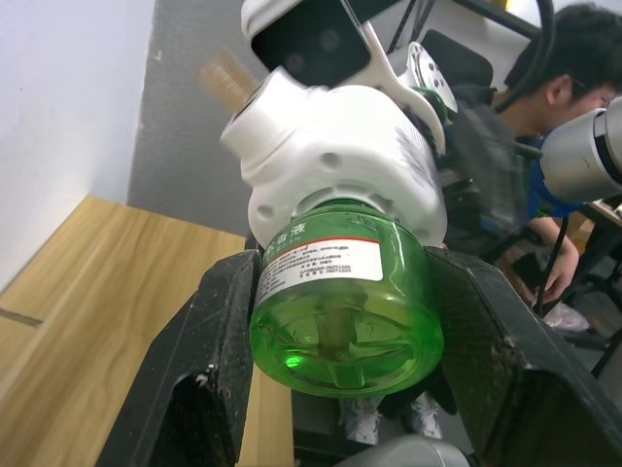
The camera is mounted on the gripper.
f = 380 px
### Along the viewing direction, how far away is the spot at pixel (144, 293)?
A) 0.428 meters B) 0.859 meters C) 1.724 meters D) 0.213 meters
A

### Let me know the depth of the spot at pixel (282, 193).
A) 0.112 meters B) 0.218 meters
A

### Depth of the spot at pixel (177, 138) from the viewer?
A) 0.357 meters B) 0.713 meters
B

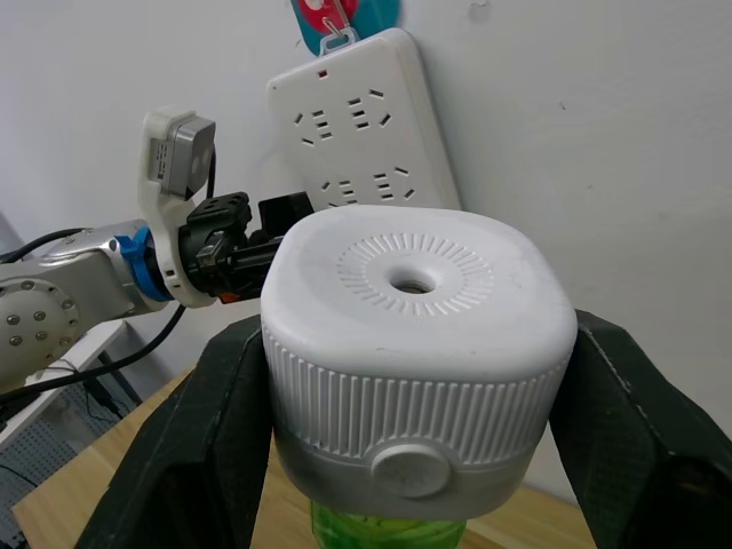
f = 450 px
### Along the viewing direction, how far away is the spot at pixel (400, 176)?
A) 0.369 meters B) 0.555 meters C) 0.245 meters D) 0.163 meters
C

### Let me know the depth of the heater at (416, 331).
A) 0.069 meters B) 0.032 meters
A

### Depth of the spot at pixel (355, 181) from the viewer?
A) 0.067 meters B) 0.266 meters C) 0.133 meters D) 0.033 meters
B

